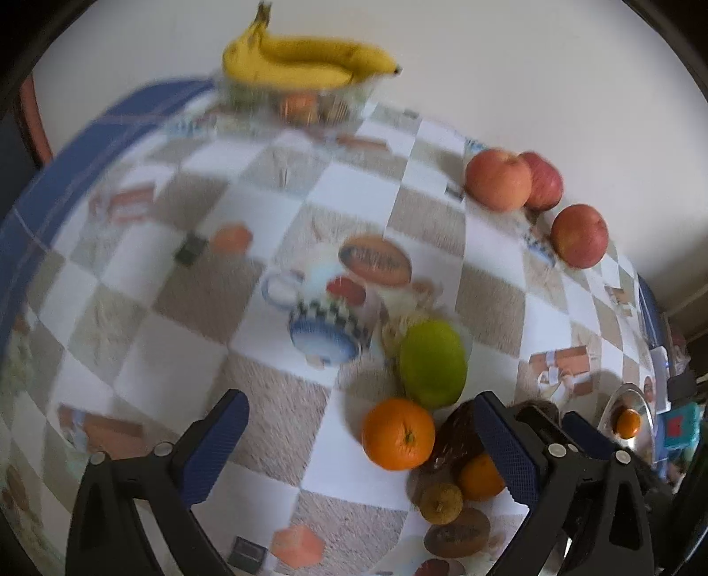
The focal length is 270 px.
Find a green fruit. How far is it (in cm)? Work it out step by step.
Location: (431, 356)
Opposite edges: (432, 320), (432, 409)
Size in pixels = 409 - 320 = 89 px
Physical size ≈ 4.9 cm
Depth = focal length * physical size / size in pixels = 270 * 4.9 / 89 = 14.9 cm
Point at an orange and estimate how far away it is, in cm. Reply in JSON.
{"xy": [397, 430], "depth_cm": 11.9}
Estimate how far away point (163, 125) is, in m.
0.215
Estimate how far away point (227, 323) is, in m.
0.152
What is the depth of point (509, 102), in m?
0.244
